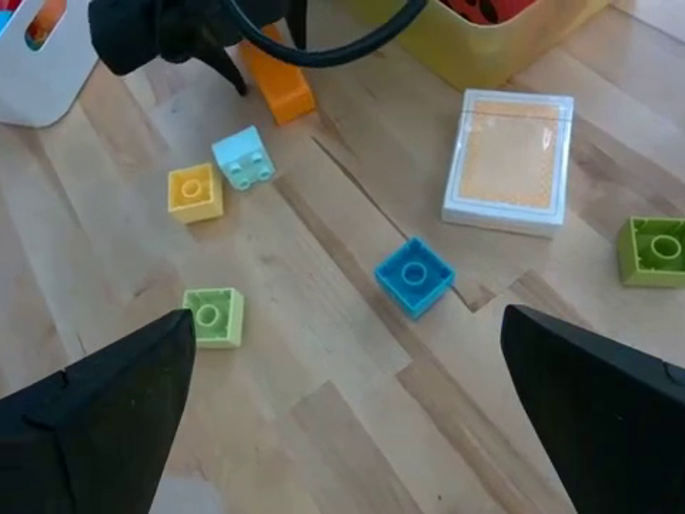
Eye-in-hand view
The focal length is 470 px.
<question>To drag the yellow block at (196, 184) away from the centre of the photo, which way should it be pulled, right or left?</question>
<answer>left</answer>
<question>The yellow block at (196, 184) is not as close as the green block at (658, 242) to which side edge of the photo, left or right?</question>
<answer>right</answer>
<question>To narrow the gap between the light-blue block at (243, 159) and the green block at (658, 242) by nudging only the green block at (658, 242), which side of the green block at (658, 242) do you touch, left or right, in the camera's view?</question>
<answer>right</answer>
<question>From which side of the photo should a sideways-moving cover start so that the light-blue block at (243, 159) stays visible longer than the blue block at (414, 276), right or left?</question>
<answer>right</answer>
